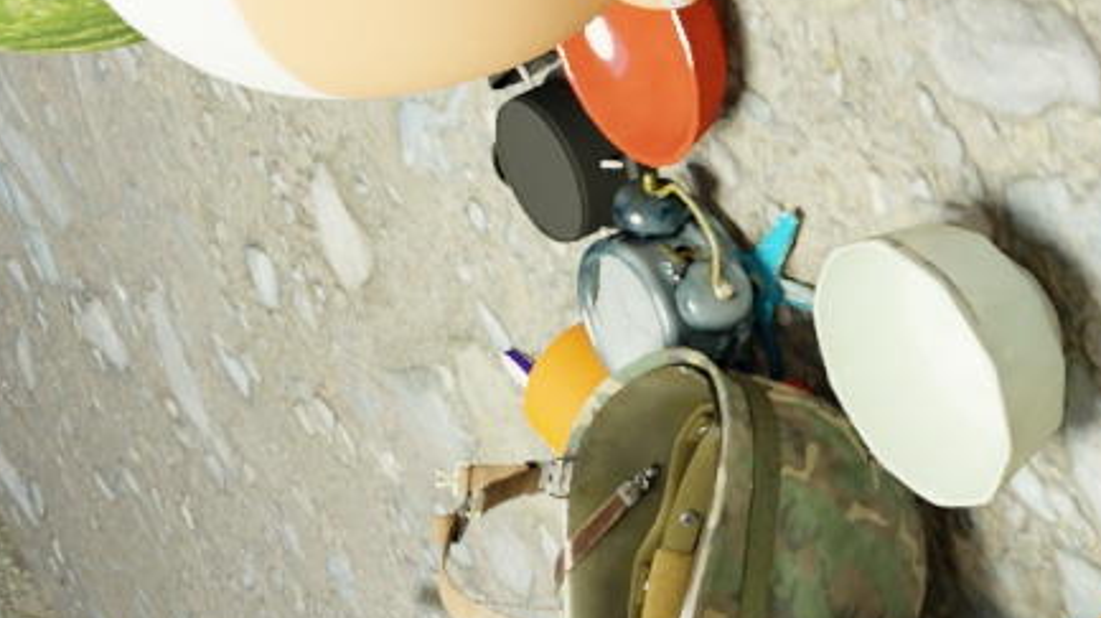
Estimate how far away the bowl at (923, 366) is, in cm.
93.5
